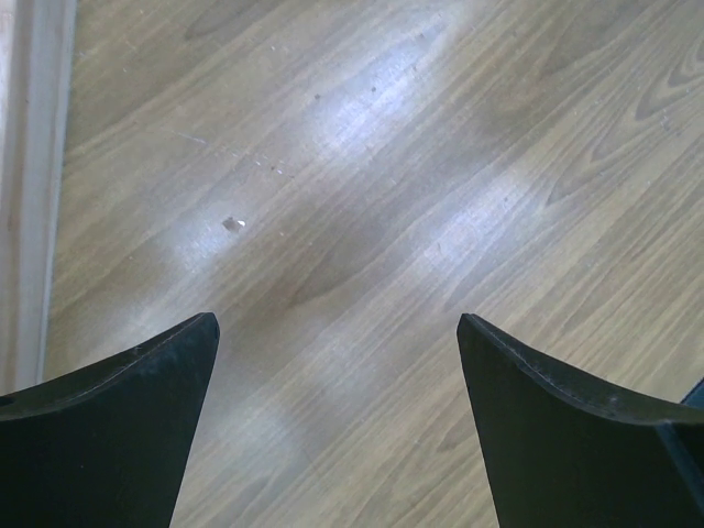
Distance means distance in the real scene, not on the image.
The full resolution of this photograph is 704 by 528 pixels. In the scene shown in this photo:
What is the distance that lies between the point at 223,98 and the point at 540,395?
0.739ft

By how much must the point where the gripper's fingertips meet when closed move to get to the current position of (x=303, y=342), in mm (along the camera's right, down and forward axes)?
(-25, 25, 108)

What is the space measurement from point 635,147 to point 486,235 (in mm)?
127

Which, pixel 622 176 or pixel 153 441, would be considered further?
pixel 622 176

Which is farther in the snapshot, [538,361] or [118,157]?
[118,157]

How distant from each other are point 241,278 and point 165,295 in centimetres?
4.2

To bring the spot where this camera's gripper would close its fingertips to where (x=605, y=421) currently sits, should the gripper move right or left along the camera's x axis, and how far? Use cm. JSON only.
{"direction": "right", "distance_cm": 4.3}

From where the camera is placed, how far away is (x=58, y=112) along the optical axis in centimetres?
21.7

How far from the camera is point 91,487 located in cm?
8.0

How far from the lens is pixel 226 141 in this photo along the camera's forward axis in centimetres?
24.1

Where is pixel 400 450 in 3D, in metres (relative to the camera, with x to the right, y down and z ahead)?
(0.029, 0.116, 0.274)

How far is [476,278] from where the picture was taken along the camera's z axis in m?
0.277

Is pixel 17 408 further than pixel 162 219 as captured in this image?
No

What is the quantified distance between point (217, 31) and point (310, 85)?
0.190 ft

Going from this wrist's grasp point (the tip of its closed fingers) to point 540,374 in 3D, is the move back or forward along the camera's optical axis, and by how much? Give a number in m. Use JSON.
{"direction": "back", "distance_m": 0.059}

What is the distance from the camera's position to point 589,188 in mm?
289

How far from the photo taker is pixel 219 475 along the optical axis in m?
0.252

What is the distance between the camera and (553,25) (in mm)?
277

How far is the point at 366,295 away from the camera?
26.3cm

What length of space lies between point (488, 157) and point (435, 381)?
147 mm

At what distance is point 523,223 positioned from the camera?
0.922ft

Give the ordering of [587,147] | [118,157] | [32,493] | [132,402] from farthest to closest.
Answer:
[587,147] > [118,157] > [132,402] > [32,493]

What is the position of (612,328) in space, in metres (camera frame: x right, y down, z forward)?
(0.181, 0.041, 0.300)

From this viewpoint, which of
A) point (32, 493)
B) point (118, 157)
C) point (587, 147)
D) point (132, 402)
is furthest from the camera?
point (587, 147)

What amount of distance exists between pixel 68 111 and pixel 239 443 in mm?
206

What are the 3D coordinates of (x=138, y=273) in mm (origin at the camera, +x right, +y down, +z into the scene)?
(-120, 2, 236)

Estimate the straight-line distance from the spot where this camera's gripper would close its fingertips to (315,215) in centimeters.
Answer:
11.7
